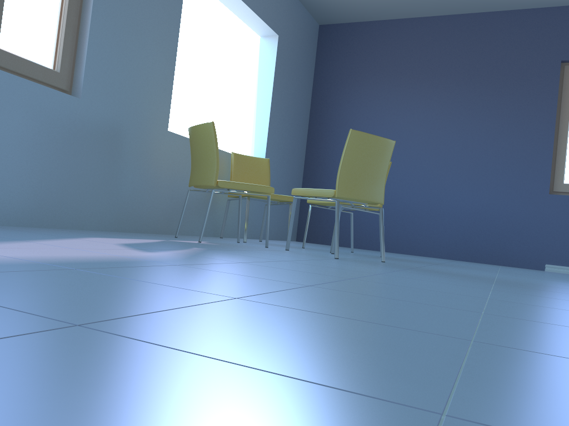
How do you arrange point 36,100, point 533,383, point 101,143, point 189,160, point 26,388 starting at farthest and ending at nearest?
point 189,160, point 101,143, point 36,100, point 533,383, point 26,388

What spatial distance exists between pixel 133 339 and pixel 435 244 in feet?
15.6

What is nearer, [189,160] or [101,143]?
[101,143]

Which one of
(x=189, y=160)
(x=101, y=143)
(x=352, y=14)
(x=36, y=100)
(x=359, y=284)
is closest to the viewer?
(x=359, y=284)

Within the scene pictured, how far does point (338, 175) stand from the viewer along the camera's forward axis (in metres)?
2.67

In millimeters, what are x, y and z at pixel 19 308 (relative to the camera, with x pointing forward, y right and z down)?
(599, -322, 116)

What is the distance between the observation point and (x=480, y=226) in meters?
4.79

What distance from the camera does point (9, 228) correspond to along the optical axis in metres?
2.21

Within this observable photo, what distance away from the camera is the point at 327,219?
544 cm

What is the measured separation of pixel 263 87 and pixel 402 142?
1566 millimetres

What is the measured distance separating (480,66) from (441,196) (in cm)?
134

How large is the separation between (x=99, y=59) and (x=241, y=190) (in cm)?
109

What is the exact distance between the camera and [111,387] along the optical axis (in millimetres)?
365

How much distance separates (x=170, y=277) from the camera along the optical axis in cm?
106

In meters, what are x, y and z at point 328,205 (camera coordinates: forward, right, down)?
(3.64, 0.32, -0.06)

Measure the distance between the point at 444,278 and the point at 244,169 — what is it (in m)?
2.29

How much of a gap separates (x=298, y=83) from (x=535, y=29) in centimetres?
236

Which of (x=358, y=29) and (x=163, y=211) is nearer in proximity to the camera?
(x=163, y=211)

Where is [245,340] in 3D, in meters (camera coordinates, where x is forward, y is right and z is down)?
(0.56, -0.04, 0.14)

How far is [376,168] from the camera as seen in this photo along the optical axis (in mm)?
2777

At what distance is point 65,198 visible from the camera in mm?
2639

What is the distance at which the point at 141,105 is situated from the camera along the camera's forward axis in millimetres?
3110

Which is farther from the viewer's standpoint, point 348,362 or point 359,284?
point 359,284
